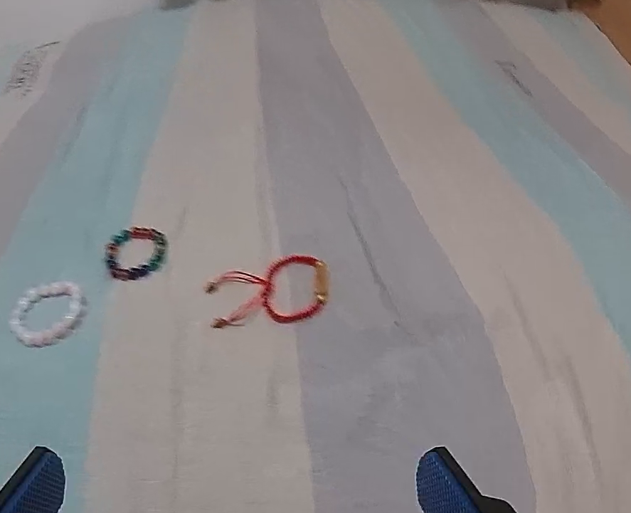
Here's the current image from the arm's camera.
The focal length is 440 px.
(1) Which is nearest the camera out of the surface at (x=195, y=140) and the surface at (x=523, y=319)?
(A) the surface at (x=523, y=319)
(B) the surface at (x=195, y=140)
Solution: (A)
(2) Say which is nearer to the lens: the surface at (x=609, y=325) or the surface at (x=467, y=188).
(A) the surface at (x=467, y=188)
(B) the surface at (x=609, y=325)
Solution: (B)
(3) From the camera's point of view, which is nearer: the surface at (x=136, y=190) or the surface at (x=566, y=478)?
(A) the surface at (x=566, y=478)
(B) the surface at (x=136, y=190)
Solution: (A)
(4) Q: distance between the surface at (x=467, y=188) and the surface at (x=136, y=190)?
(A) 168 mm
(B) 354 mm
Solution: (B)
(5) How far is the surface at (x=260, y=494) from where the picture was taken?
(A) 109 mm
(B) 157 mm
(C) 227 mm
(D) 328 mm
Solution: (C)
